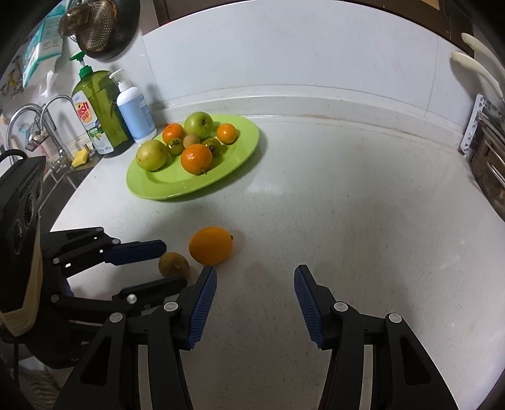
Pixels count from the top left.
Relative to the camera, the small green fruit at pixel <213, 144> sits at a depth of 25.0 cm.
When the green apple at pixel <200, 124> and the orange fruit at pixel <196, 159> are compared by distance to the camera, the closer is the orange fruit.
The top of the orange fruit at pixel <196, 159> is 4.2 cm above the countertop.
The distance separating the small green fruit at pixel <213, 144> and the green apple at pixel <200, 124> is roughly 6.2 cm.
